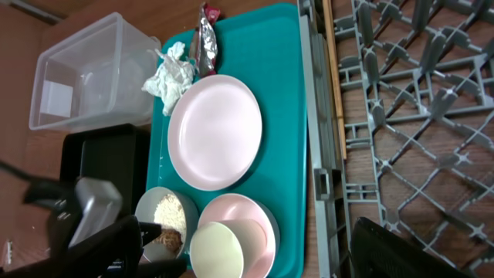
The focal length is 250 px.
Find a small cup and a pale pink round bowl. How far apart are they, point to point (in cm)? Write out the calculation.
Small cup: pixel (228, 242), depth ≈ 27.8 cm
Pale pink round bowl: pixel (232, 205), depth ≈ 35.0 cm
Offset across the image ≈ 2.1 cm
Depth offset = 35.0 - 27.8 = 7.2 cm
Straight-line distance = sqrt(offset across the image^2 + depth offset^2) = sqrt(2.1^2 + 7.2^2) = 7.5 cm
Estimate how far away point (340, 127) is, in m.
0.299
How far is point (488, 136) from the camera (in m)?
0.234
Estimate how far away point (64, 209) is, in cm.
18.9
